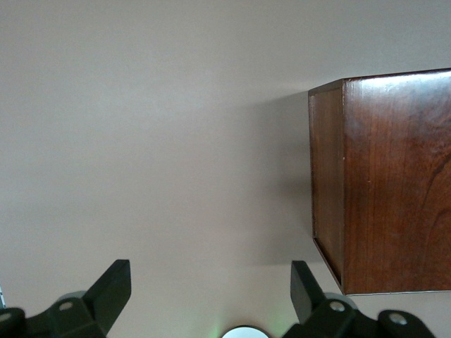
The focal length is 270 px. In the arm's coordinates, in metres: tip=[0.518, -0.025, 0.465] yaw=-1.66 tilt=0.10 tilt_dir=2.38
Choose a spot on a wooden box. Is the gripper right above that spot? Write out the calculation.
Wooden box: pixel (381, 127)
Spot straight below the gripper: (236, 164)
Error right in the image ≈ 0.215 m
Error up in the image ≈ 0.084 m
Image right, in the arm's axes = (cos(yaw), sin(yaw)) = (cos(-1.66), sin(-1.66)) = (-0.089, -0.996)
Image up, in the arm's axes = (-sin(yaw), cos(yaw)) = (0.996, -0.089)
Move = error right × image right + error up × image up = 0.215 × (-0.089, -0.996) + 0.084 × (0.996, -0.089) = (0.065, -0.222) m
New position = tip + move = (0.518, -0.025) + (0.065, -0.222) = (0.583, -0.247) m
Distance to move = √(0.065² + (-0.222)²) = 0.231 m
Lined up (within 0.02 m)? 0.231 ≥ 0.02, so no
